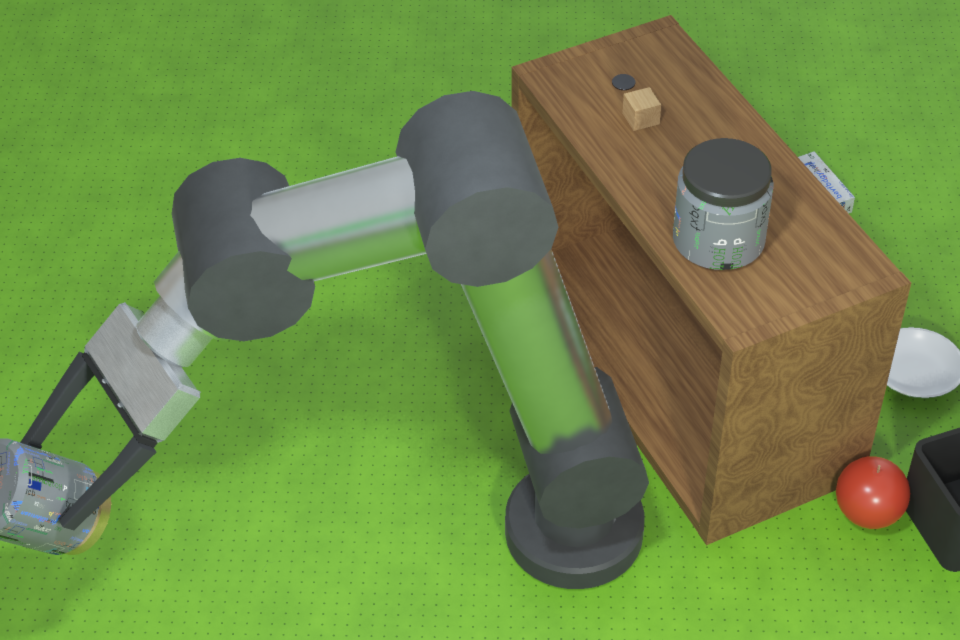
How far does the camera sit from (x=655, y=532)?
1.862m

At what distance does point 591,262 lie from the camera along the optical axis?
6.891 ft

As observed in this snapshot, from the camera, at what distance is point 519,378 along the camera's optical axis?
1.607m

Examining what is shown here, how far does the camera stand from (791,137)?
89.20 inches

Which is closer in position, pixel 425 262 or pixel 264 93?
pixel 425 262

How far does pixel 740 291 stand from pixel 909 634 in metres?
0.393

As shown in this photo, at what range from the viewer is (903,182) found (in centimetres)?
220.9

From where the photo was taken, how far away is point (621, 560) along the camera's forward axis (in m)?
1.803

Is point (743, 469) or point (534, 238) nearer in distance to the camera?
point (534, 238)

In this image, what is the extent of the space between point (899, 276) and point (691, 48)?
37.6 cm

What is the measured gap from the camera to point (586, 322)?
2.037 m

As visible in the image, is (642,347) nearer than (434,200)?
No

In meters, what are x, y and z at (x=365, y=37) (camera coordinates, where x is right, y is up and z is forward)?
(-0.153, 0.376, 2.408)

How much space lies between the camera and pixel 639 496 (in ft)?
5.702

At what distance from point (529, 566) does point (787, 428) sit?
11.49 inches

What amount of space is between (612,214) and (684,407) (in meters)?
0.280

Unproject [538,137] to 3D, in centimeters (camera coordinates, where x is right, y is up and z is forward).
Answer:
(6.4, 19.9, 196.8)
